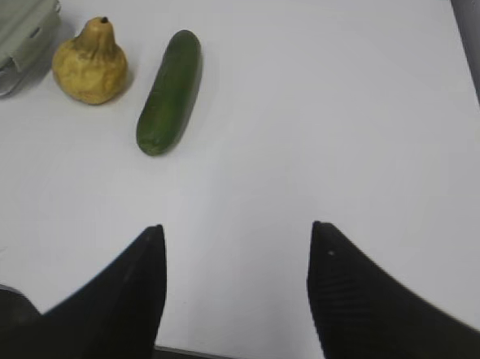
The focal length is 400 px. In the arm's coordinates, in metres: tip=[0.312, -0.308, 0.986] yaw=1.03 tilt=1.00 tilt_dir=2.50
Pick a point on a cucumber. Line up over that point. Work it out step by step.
Cucumber: pixel (168, 90)
Spot straight below the gripper: (190, 354)
Error right in the picture ≈ -0.035 m
Error up in the picture ≈ 0.238 m
Picture right, in the arm's axes = (cos(yaw), sin(yaw)) = (cos(1.03), sin(1.03)) = (0.515, 0.857)
Picture up, in the arm's axes = (-sin(yaw), cos(yaw)) = (-0.857, 0.515)
Move = error right × picture right + error up × picture up = -0.035 × (0.515, 0.857) + 0.238 × (-0.857, 0.515) = (-0.222, 0.093) m
Target = tip + move = (0.312, -0.308) + (-0.222, 0.093) = (0.090, -0.215) m
Length of the move = √((-0.222)² + 0.093²) = 0.241 m
Lined up before the move (within 0.02 m)? 0.241 ≥ 0.02, so no
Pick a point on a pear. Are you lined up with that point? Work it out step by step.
Pear: pixel (90, 62)
Spot straight below the gripper: (190, 354)
Error right in the picture ≈ -0.110 m
Error up in the picture ≈ 0.251 m
Picture right, in the arm's axes = (cos(yaw), sin(yaw)) = (cos(1.03), sin(1.03)) = (0.515, 0.857)
Picture up, in the arm's axes = (-sin(yaw), cos(yaw)) = (-0.857, 0.515)
Move = error right × picture right + error up × picture up = -0.110 × (0.515, 0.857) + 0.251 × (-0.857, 0.515) = (-0.272, 0.035) m
Target = tip + move = (0.312, -0.308) + (-0.272, 0.035) = (0.040, -0.273) m
Length of the move = √((-0.272)² + 0.035²) = 0.274 m
Lined up (within 0.02 m)? 0.274 ≥ 0.02, so no
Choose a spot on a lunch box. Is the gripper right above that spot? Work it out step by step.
Lunch box: pixel (8, 36)
Spot straight below the gripper: (190, 354)
Error right in the picture ≈ -0.192 m
Error up in the picture ≈ 0.277 m
Picture right, in the arm's axes = (cos(yaw), sin(yaw)) = (cos(1.03), sin(1.03)) = (0.515, 0.857)
Picture up, in the arm's axes = (-sin(yaw), cos(yaw)) = (-0.857, 0.515)
Move = error right × picture right + error up × picture up = -0.192 × (0.515, 0.857) + 0.277 × (-0.857, 0.515) = (-0.336, -0.022) m
Target = tip + move = (0.312, -0.308) + (-0.336, -0.022) = (-0.024, -0.330) m
Length of the move = √((-0.336)² + (-0.022)²) = 0.337 m
Lined up (within 0.02 m)? 0.337 ≥ 0.02, so no
